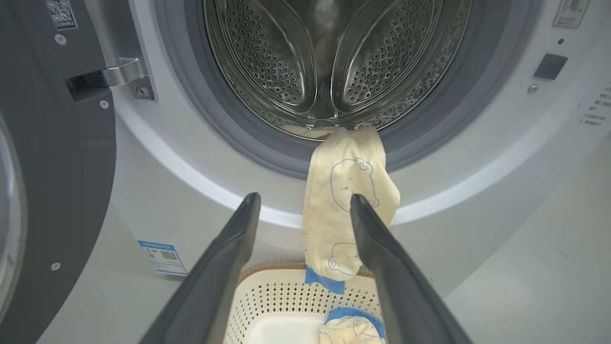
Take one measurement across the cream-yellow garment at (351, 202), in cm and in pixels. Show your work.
Actual size ≈ 21.1 cm
Opposite edges: (342, 280), (360, 129)
Size in pixels = √((360 - 342)² + (280 - 129)²) = 152 px
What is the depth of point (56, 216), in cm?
17.5
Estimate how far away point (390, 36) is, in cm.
50.5
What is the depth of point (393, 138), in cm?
29.2
